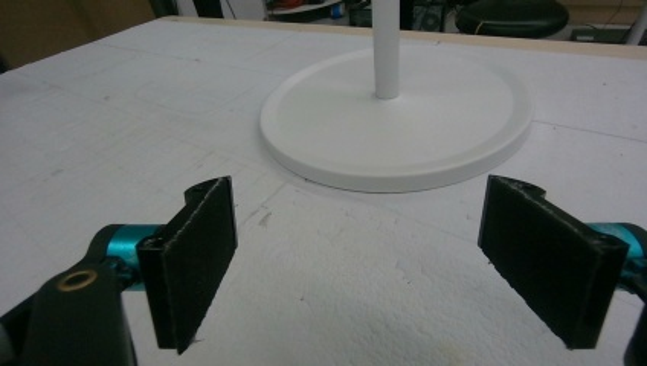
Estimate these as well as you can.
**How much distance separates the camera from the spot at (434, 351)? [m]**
Around 0.126 m.

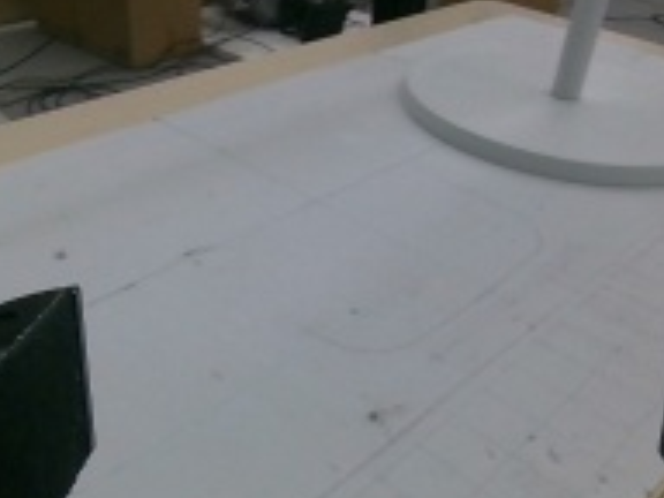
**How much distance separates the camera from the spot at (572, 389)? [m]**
Around 0.270 m.

